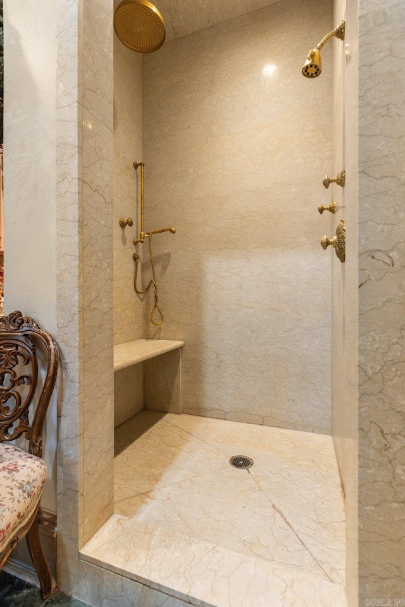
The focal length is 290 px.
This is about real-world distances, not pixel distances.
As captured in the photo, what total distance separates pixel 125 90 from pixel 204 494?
2757mm

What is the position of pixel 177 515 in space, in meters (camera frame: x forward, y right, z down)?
(1.22, -0.11, 0.90)

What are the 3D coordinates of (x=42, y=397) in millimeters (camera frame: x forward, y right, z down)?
(978, -540, 318)

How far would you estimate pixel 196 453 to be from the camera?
175 cm

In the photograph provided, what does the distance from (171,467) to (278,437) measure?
772 millimetres

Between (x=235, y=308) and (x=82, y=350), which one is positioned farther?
(x=235, y=308)

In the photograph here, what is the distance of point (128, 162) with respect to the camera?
2.27 metres

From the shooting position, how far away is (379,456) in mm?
671

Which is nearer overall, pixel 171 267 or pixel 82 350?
pixel 82 350

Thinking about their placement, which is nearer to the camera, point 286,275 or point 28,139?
point 28,139

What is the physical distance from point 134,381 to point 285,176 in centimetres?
194

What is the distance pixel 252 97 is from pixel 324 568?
8.75 ft

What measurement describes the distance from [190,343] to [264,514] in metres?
1.29

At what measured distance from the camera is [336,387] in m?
1.61

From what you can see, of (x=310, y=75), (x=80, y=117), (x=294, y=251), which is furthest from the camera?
(x=294, y=251)

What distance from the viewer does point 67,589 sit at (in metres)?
1.03

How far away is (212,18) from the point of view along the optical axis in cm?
218

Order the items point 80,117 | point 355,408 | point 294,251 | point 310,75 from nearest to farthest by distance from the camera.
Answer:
1. point 355,408
2. point 80,117
3. point 310,75
4. point 294,251

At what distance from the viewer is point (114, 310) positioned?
215cm

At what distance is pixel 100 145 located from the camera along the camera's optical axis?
1108 millimetres

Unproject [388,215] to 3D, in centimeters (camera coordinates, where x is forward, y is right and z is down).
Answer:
(66, 42, -20)

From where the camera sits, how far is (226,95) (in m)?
2.19

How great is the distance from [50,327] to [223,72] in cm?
228
